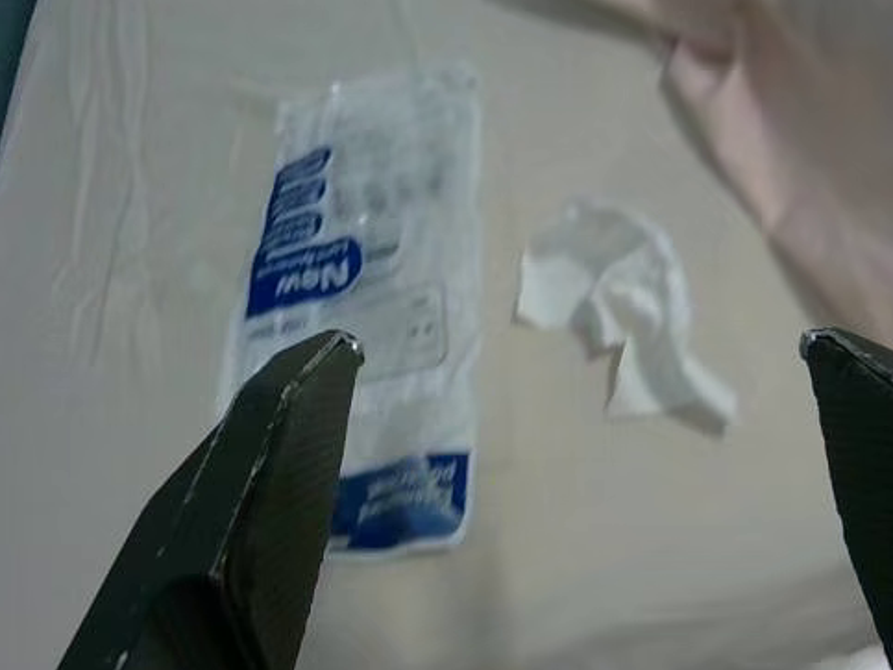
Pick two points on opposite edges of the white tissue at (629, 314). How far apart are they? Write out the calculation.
Actual size ~ 14.6 cm
Edges: (548, 228), (728, 420)
Apparent size = sqrt((728 - 548)**2 + (420 - 228)**2) = 263 px
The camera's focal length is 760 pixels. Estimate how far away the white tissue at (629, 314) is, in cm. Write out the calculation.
Depth = focal length * actual size / apparent size = 760 * 14.6 / 263 = 42.2 cm
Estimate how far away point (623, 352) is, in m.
0.386
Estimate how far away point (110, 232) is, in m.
0.571
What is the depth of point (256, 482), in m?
0.073
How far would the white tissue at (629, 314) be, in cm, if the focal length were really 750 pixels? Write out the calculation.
Depth = focal length * actual size / apparent size = 750 * 14.6 / 263 = 41.6 cm
